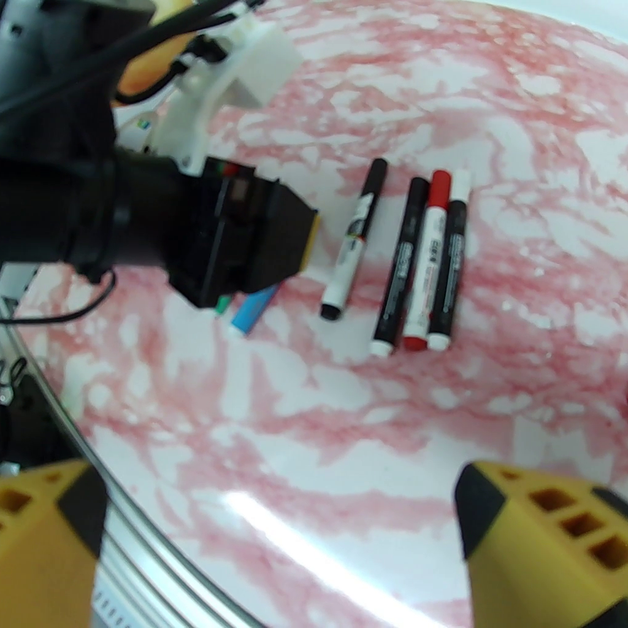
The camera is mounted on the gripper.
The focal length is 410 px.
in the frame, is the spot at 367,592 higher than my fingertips No.
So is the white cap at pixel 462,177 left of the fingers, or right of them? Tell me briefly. Should be right.
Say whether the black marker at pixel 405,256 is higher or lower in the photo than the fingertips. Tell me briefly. In the photo, the black marker at pixel 405,256 appears higher than the fingertips.
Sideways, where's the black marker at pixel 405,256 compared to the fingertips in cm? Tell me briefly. 8.4cm right or so.
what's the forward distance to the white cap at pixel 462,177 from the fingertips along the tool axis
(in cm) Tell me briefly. 23.9cm.
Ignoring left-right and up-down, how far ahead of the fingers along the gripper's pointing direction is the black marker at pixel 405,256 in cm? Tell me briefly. About 20.2cm.
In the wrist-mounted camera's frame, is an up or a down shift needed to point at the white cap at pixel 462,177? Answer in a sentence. That's a move up.
